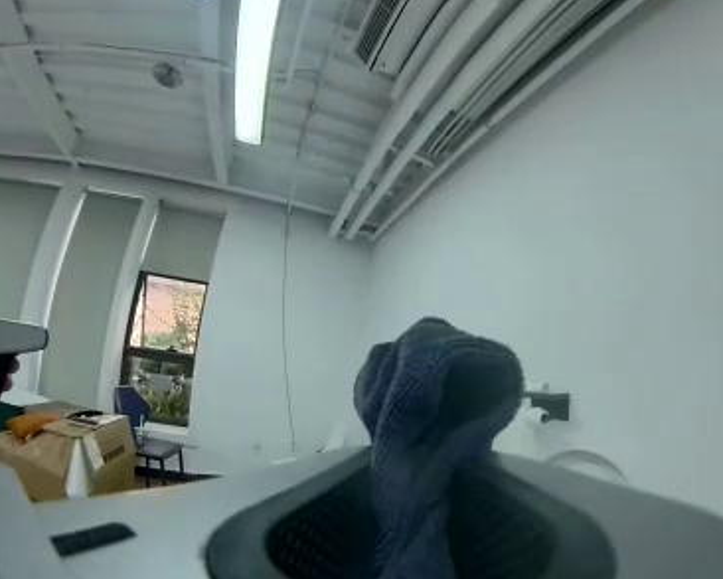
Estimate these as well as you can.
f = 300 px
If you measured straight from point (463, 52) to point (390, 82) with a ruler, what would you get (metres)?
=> Approximately 0.689 metres
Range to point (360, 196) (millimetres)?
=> Approximately 2537 millimetres
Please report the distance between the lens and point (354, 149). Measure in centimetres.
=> Approximately 234.2 centimetres
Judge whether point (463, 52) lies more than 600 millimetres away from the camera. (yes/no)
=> Yes
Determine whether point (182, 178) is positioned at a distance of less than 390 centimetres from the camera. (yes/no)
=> Yes
